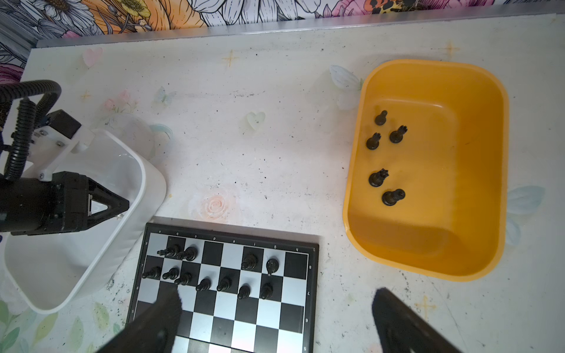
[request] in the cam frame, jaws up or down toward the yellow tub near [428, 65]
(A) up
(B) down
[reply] (A)
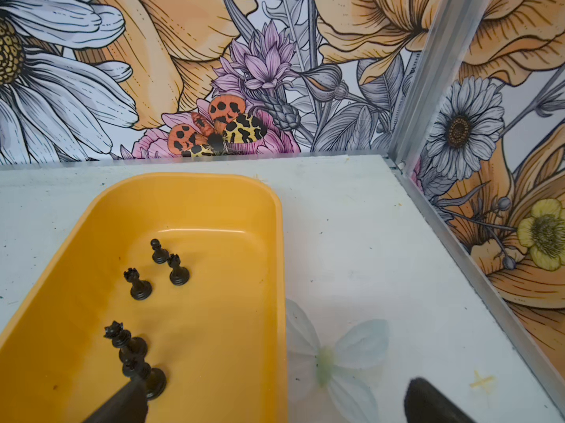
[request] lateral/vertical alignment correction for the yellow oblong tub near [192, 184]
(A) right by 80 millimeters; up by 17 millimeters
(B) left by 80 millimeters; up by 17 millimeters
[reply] (B)
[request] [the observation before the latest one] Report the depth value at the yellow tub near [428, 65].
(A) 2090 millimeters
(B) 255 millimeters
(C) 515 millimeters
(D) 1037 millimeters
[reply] (B)
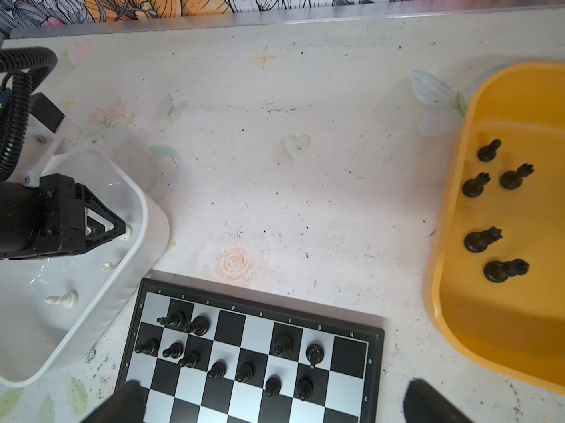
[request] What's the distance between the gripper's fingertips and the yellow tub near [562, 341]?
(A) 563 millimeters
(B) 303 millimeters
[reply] (B)
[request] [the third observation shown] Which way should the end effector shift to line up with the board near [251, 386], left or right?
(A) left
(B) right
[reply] (A)
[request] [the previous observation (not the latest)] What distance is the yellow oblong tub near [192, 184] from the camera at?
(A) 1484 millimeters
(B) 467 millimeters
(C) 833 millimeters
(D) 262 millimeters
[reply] (D)
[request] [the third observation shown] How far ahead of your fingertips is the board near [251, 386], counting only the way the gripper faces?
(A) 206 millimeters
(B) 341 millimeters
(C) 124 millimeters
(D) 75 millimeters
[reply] (C)
